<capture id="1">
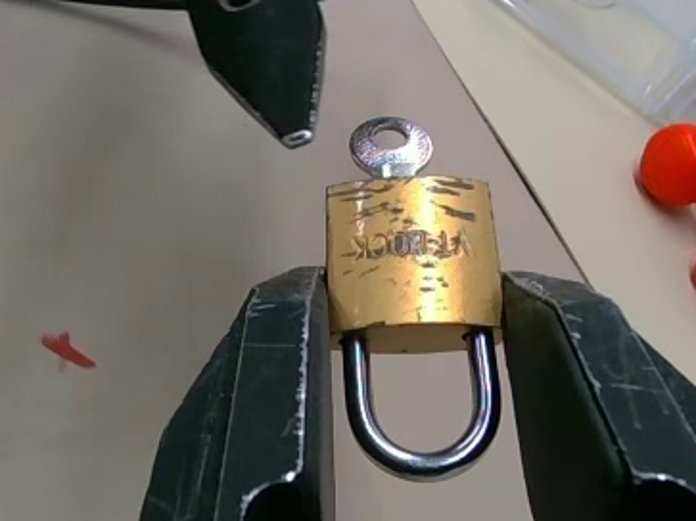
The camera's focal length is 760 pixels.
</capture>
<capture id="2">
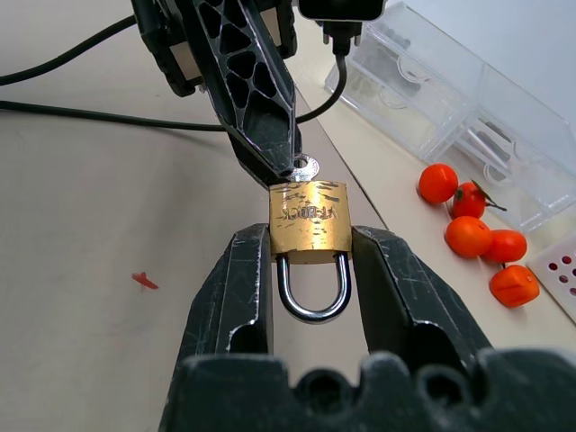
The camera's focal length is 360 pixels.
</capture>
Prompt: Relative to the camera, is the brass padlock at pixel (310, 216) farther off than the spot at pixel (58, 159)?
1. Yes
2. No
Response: 2

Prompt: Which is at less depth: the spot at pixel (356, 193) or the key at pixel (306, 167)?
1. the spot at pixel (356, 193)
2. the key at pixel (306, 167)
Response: 2

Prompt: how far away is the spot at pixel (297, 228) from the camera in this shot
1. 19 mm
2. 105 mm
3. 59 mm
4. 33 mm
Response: 2

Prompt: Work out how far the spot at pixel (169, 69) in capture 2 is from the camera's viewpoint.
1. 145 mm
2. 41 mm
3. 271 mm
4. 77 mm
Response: 1

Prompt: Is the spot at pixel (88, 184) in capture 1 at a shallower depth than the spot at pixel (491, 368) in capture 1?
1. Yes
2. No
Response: 2

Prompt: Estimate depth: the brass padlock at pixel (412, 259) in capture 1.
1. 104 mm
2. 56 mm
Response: 1

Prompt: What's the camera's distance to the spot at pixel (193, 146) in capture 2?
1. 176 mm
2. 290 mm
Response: 2

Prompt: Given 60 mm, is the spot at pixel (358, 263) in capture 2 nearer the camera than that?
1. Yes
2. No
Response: 2

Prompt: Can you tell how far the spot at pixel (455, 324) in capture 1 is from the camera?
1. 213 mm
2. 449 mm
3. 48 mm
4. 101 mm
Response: 4

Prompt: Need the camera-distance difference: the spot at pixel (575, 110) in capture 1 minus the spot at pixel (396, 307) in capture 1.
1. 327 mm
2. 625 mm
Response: 1

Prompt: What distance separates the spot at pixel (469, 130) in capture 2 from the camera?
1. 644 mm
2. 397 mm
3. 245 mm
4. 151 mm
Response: 2

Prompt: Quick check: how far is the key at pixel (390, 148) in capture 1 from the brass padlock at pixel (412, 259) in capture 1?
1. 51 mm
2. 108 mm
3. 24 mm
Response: 3

